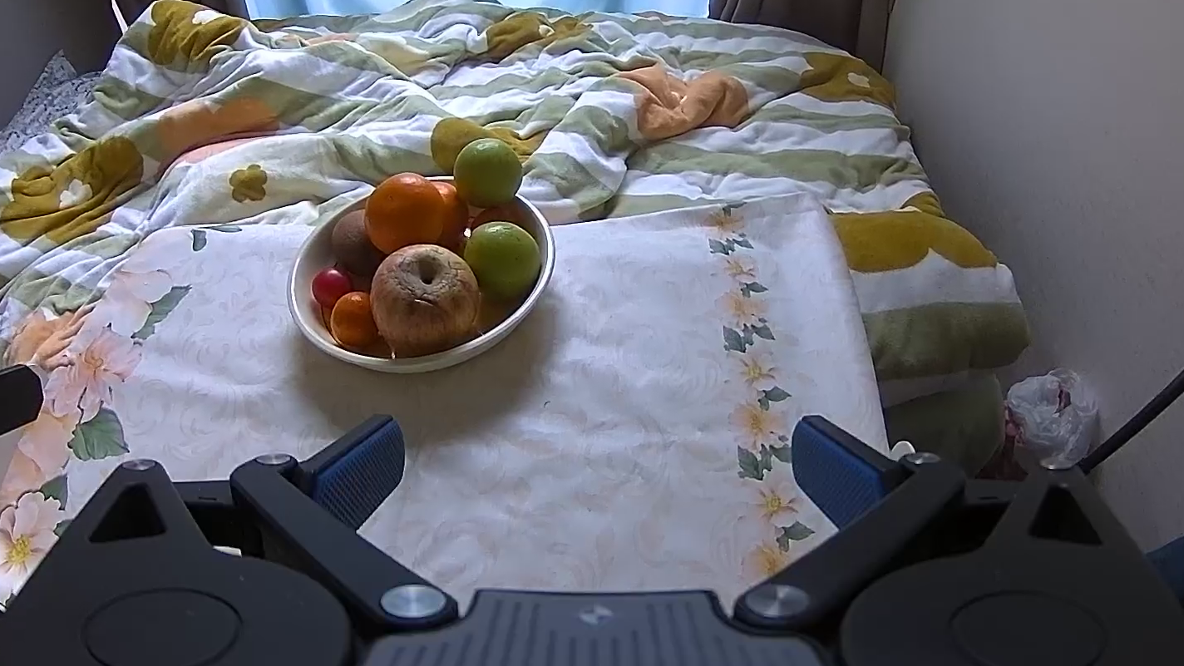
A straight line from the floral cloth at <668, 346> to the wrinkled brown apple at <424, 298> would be 16 centimetres long.
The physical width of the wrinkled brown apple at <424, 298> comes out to 7 centimetres.
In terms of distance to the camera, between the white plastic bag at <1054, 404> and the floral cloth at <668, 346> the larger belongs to the white plastic bag.
